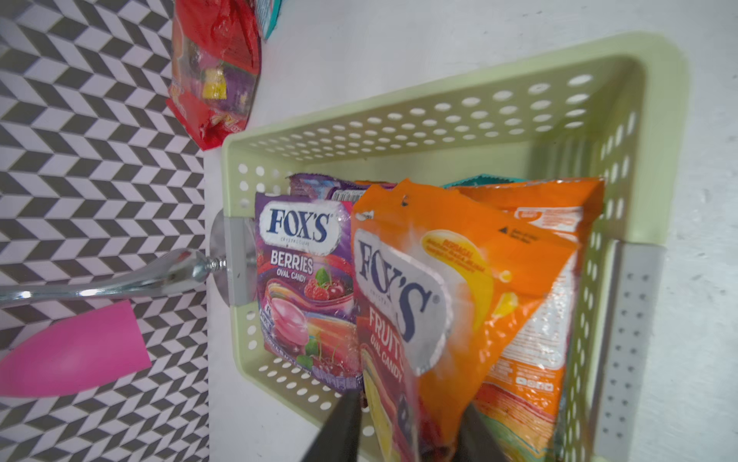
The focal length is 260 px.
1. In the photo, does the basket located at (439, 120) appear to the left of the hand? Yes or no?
no
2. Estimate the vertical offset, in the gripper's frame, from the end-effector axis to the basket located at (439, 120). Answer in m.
0.082 metres up
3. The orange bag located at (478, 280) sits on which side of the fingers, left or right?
right
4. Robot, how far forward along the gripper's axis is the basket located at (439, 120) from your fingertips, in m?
approx. 0.105 metres
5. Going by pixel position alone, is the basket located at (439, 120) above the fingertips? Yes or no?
yes
